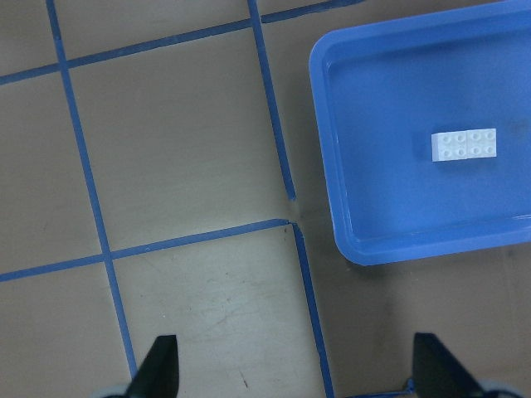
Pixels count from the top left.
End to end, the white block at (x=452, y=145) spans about 6.9 cm.
